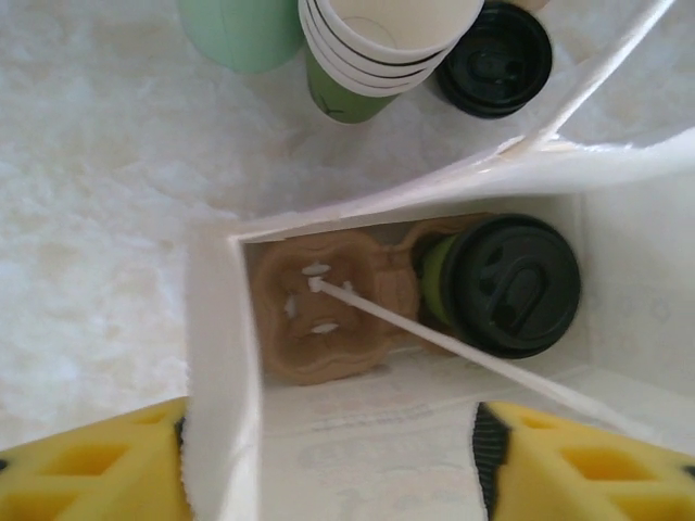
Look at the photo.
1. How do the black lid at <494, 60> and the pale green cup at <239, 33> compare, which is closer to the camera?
pale green cup
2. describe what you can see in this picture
a wrist camera looks down into an open white bag holding a brown cardboard cup carrier, with a black-lidded cup in one side and the other side empty. outside the bag, on a pale marbled surface, there's a stack of paper cups, a pale green cup and some black lids. yellow gripper fingers show at the bottom corners.
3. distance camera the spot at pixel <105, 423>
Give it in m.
0.076
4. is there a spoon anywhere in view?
no, there's no spoon in view.
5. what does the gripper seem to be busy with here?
it looks like it's packing takeaway drinks into a carrier inside a paper bag.
